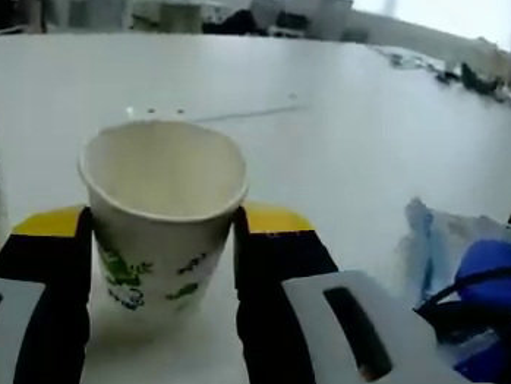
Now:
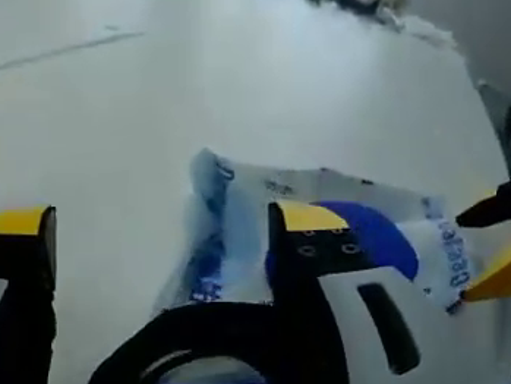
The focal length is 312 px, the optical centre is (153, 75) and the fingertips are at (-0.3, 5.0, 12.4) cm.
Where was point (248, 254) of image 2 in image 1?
[444, 276]
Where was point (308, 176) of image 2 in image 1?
[473, 221]
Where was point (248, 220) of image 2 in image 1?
[443, 251]
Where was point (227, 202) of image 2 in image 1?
[430, 238]
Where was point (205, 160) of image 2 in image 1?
[417, 206]
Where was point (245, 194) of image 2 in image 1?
[440, 232]
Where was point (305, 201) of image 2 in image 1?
[476, 239]
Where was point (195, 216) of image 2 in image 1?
[421, 244]
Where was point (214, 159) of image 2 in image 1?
[422, 206]
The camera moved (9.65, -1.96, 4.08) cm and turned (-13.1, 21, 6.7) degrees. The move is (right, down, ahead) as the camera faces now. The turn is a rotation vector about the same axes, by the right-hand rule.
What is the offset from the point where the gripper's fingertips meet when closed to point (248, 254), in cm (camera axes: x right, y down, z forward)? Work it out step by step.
In image 1: (444, 276)
Lens distortion: too large to triangulate
Depth: about 14.2 cm
Right of the camera: about 5.1 cm
Down from the camera: about 9.5 cm
Offset = (right, down, depth) - fingertips = (5.1, 9.5, 14.2) - (-0.3, 5.0, 12.4) = (5.4, 4.5, 1.8) cm
Would closing now pinch that exact spot? no
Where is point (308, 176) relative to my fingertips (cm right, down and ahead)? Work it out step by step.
In image 1: (473, 221)
Lens distortion: too large to triangulate
Depth: about 18.8 cm
Right of the camera: about 10.6 cm
Down from the camera: about 6.9 cm
Offset = (right, down, depth) - fingertips = (10.6, 6.9, 18.8) - (-0.3, 5.0, 12.4) = (10.9, 1.9, 6.4) cm
Would closing now pinch that exact spot? no
